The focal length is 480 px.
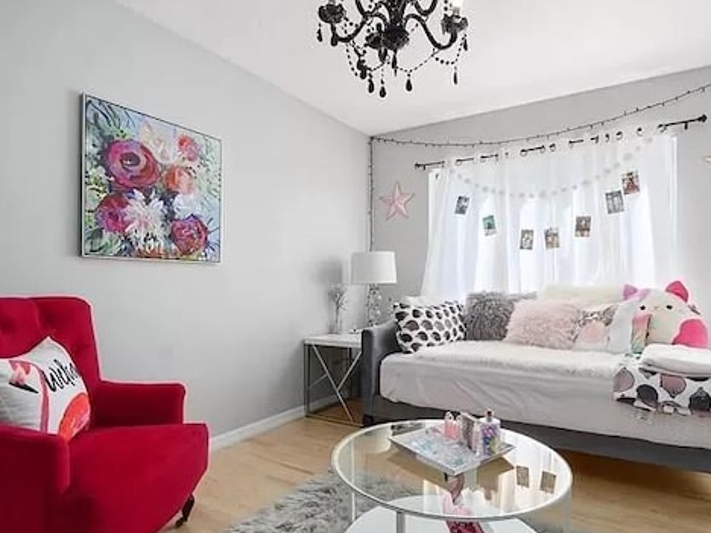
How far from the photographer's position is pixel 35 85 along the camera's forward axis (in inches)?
84.2

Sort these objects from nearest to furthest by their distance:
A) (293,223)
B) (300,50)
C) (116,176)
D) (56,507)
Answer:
(56,507) → (116,176) → (300,50) → (293,223)

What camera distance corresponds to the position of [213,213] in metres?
2.90

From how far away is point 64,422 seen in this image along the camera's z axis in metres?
1.73

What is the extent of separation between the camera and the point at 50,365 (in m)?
1.77

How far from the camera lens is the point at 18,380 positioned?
5.28 ft

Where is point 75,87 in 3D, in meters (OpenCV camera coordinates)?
(-1.29, -0.83, 2.27)

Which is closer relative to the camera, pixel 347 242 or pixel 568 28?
pixel 568 28

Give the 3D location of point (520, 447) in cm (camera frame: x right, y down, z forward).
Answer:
(62, 67, 177)

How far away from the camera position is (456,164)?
156 inches

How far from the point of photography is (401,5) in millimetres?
1522

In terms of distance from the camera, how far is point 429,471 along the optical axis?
5.28 feet

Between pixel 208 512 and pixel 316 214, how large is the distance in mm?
2228

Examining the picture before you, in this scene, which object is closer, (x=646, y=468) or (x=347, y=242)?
(x=646, y=468)

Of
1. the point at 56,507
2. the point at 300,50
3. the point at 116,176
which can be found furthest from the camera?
the point at 300,50

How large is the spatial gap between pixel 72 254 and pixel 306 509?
1.56 metres

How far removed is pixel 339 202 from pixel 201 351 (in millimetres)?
1745

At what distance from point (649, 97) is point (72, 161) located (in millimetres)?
3450

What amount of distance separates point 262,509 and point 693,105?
3.44m

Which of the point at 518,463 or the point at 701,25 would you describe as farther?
the point at 701,25

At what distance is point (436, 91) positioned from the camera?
340 cm

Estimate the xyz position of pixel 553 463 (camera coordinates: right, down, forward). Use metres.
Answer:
(0.68, 0.67, 1.62)

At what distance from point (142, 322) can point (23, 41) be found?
1.36 m
